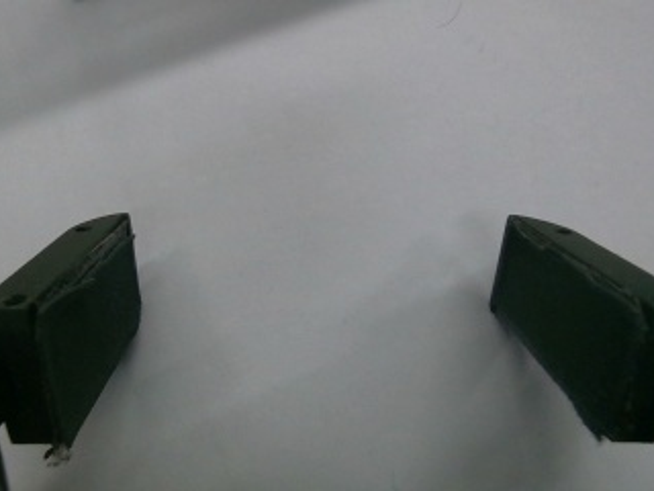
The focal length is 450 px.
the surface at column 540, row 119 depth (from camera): 13.7 centimetres.
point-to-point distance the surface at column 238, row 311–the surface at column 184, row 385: 2.0 centimetres.
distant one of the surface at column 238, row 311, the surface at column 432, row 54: The surface at column 432, row 54.
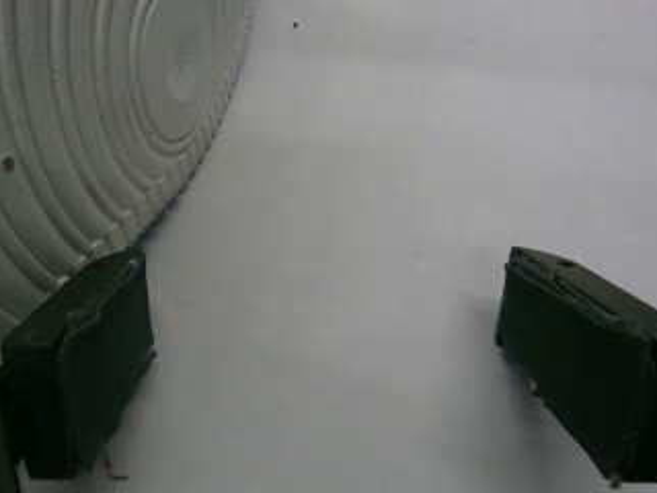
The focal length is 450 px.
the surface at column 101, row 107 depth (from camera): 8.0 centimetres.
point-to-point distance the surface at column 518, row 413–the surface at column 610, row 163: 8.1 centimetres.
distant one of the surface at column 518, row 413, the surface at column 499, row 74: The surface at column 499, row 74.
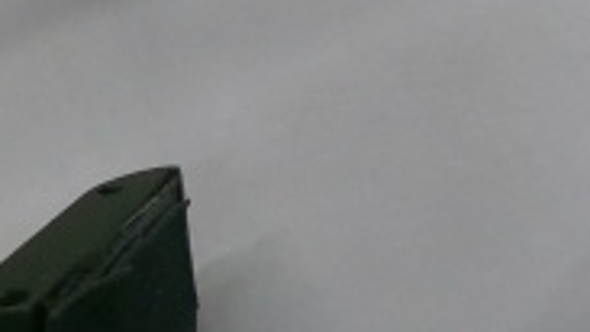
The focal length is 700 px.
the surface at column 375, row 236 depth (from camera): 11.3 centimetres.
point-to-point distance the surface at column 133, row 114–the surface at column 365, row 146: 4.3 centimetres.
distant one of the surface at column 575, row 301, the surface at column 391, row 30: The surface at column 391, row 30.
